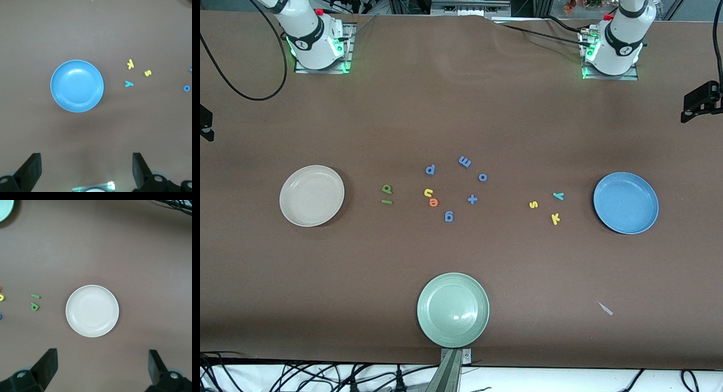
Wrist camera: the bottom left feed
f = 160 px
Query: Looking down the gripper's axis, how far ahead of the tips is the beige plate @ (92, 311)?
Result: about 17.1 in
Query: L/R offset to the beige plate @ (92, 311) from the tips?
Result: left: 2.8 in
